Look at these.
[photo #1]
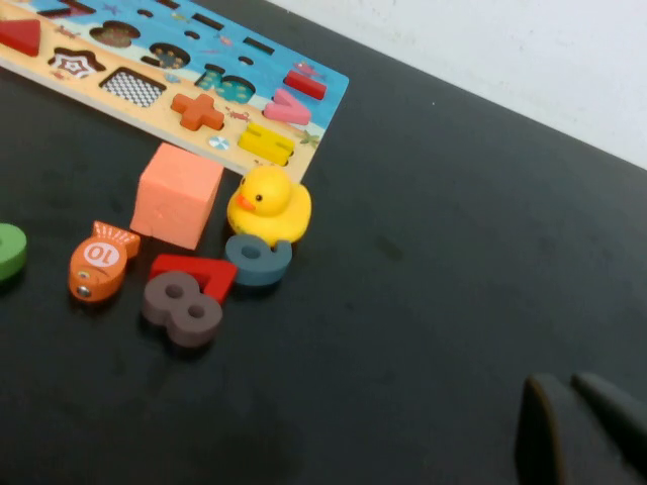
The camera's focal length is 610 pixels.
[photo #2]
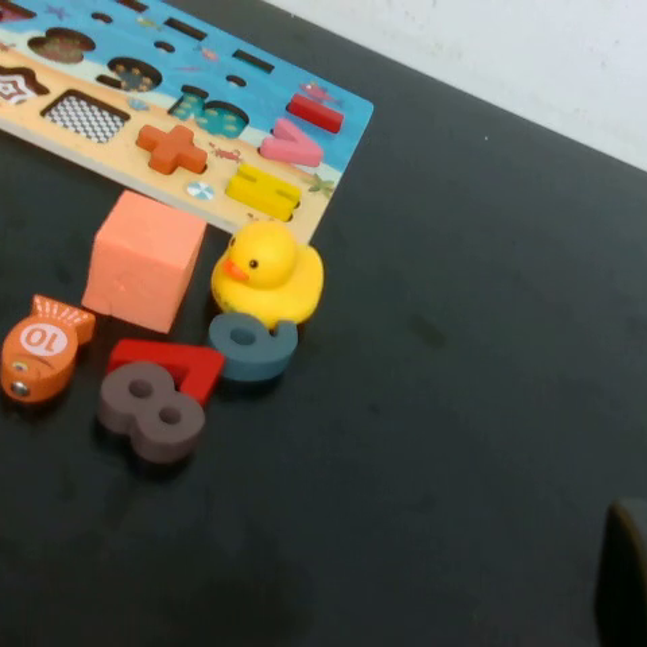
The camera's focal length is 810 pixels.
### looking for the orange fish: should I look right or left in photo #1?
Left.

